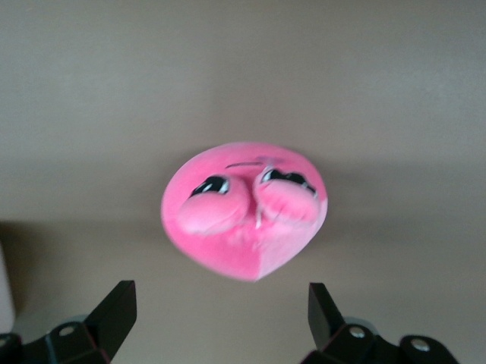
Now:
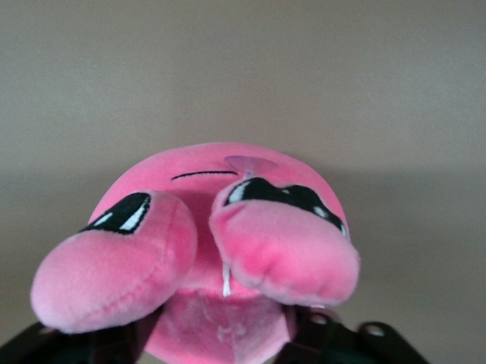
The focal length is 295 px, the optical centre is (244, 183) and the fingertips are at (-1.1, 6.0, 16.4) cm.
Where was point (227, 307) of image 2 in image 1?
[258, 233]
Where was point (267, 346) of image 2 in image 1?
[277, 257]
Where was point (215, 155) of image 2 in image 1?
[249, 153]
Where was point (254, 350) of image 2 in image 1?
[270, 258]
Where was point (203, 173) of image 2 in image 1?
[244, 164]
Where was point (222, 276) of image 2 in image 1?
[255, 219]
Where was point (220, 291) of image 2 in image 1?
[254, 226]
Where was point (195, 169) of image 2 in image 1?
[238, 161]
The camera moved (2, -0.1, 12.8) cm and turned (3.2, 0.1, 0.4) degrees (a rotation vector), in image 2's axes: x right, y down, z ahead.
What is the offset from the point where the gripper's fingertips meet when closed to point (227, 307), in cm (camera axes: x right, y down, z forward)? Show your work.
Match in image 1: (258, 233)
Lens distortion: small
Without the rotation = (258, 233) rotated by (-3.2, -0.1, -0.4) degrees = (258, 250)
Disparity in y = 250 - 307 = -57 px
Pixels from centre = 250 - 183 = 67 px
Depth = (focal length * move down - pixels from centre * move ahead) / disparity = (295 * (-0.1) - 67 * 12.8) / (-57) = (-29.5 - 857.6) / (-57) = -887.1 / (-57) = 15.6 cm
Right of the camera = (x - centre x) * depth / focal length = (227 - 244) * 15.6 / 295 = -0.9 cm
Down from the camera = (y - centre y) * depth / focal length = (307 - 183) * 15.6 / 295 = 6.6 cm
Offset = (right, down, depth) - fingertips = (-0.9, 6.6, 15.6) - (-1.1, 6.0, 16.4) = (0.2, 0.6, -0.8) cm
Is that point where the fingertips would close? yes
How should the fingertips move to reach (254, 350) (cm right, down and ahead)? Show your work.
Match in image 1: (270, 258)
Lens distortion: small
Without the rotation = (270, 258) rotated by (-3.2, -0.1, -0.4) degrees = (270, 276)
Disparity in y = 276 - 350 = -74 px
Pixels from centre = 276 - 183 = 93 px
Depth = (focal length * move down - pixels from centre * move ahead) / disparity = (295 * (-0.1) - 93 * 12.8) / (-74) = (-29.5 - 1190.4) / (-74) = -1219.9 / (-74) = 16.5 cm
Right of the camera: about 0.5 cm
Down from the camera: about 9.5 cm
Offset = (right, down, depth) - fingertips = (0.5, 9.5, 16.5) - (-1.1, 6.0, 16.4) = (1.6, 3.5, 0.1) cm
Is that point where the fingertips would close? no
